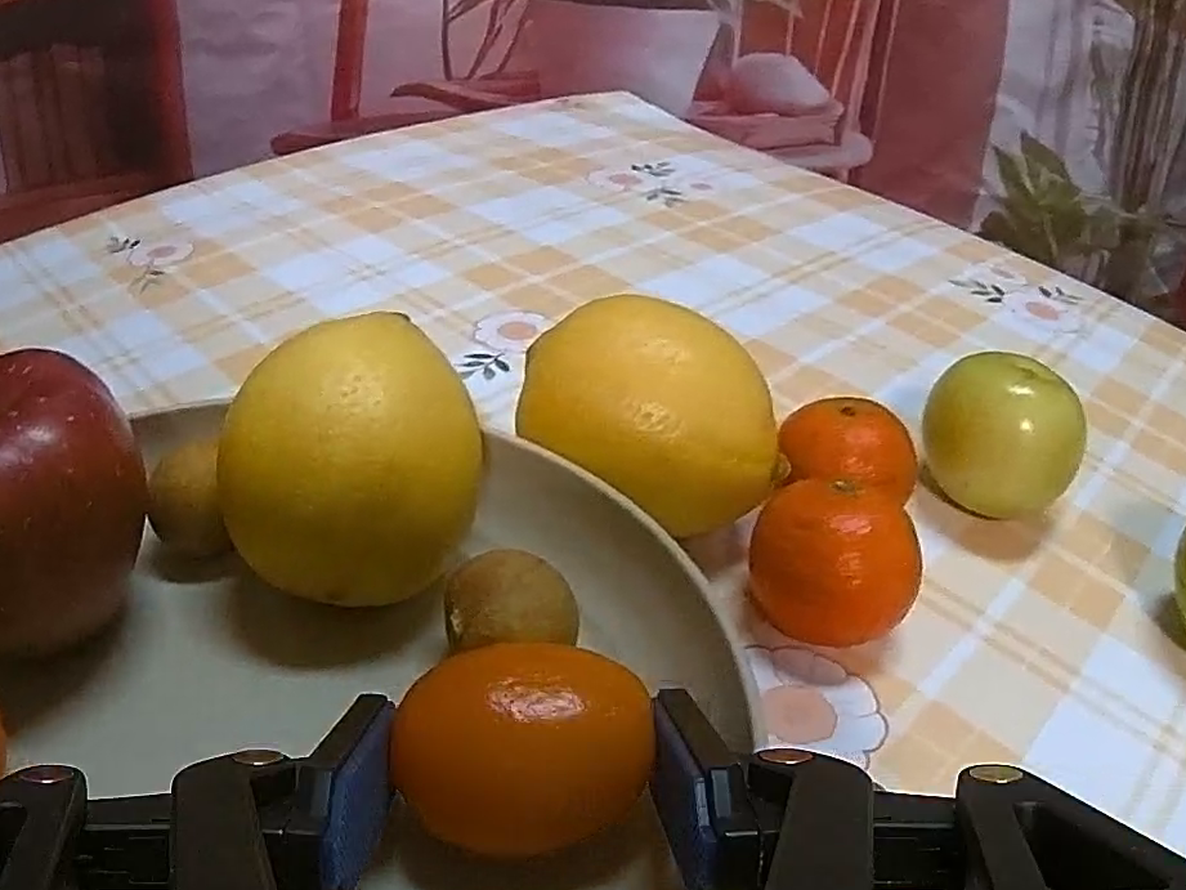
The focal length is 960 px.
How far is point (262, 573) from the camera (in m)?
0.191
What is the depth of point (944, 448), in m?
0.239
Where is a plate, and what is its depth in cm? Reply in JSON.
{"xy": [213, 666], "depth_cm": 19.2}
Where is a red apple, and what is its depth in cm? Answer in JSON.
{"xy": [12, 474], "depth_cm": 15.7}
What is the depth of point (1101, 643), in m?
0.208
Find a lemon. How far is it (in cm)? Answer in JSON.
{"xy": [348, 451], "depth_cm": 17.8}
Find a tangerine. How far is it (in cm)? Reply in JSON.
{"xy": [519, 747], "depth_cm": 13.0}
